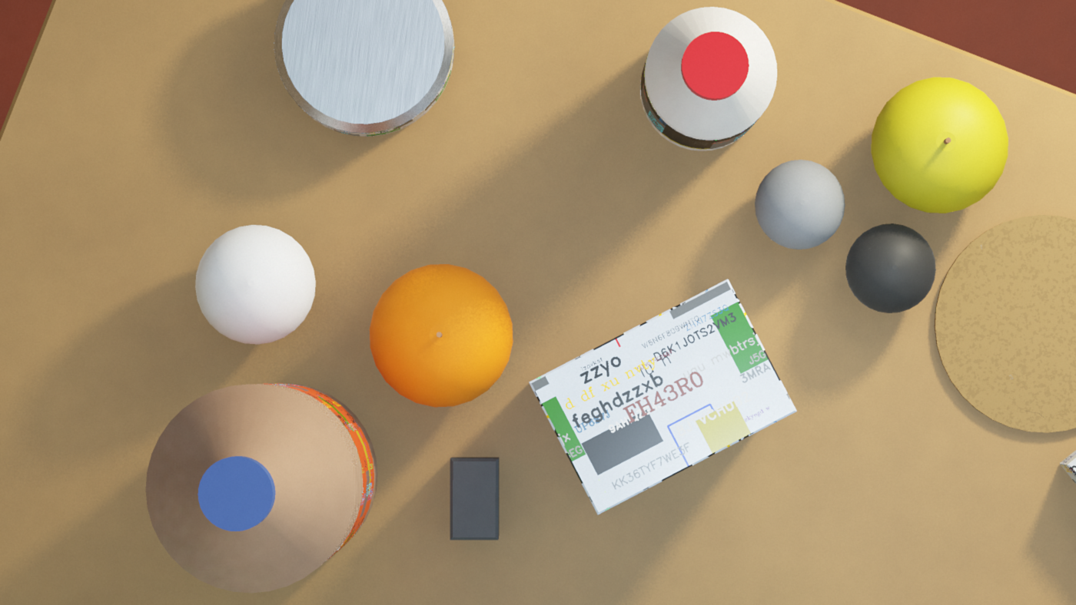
> The surface at (1061, 292) — depth? Give it in meters.
roughly 1.87 meters
> How far away from the viewer does the bottle @ (708, 78) sit? Give it in meters.
roughly 1.73 meters
> Tell me the distance from the viewpoint to the ball @ (255, 284). Give it in meters.
roughly 1.81 meters
> How far does the surface at (346, 518) lie from the point of view of this shot? Give it in meters.
roughly 1.63 meters
> 2.3 meters — is the surface at (403, 127) closer than that to the camera?
yep
